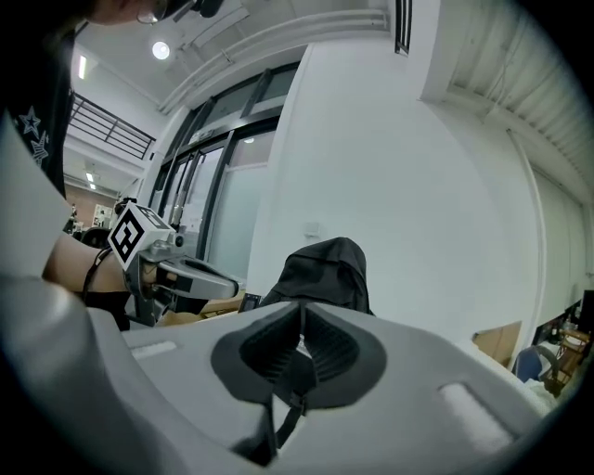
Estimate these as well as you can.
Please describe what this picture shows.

A wide-angle view over a grey and black gripper shows a black fabric item in front of a white wall, with a person at the left beside a second gripper bearing a black-and-white patterned cube.

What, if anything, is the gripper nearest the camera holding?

The gripper does not appear to be holding any object.

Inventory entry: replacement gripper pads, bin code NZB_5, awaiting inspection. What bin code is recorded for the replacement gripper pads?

NZB_5

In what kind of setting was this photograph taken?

An indoor room with white walls

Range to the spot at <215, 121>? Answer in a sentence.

The depth is 1.93 m.

